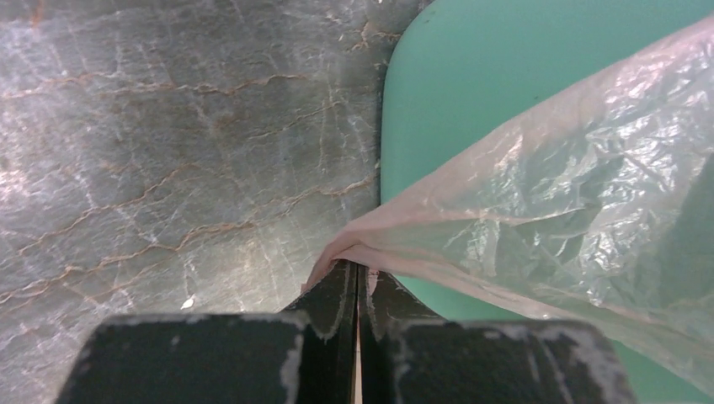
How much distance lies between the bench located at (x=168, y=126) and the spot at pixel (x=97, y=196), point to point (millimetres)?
33 millimeters
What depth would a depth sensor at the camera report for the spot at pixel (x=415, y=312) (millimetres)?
79 millimeters
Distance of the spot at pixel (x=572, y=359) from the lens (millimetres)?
31 millimeters
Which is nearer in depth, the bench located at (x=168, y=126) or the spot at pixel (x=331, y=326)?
the spot at pixel (x=331, y=326)
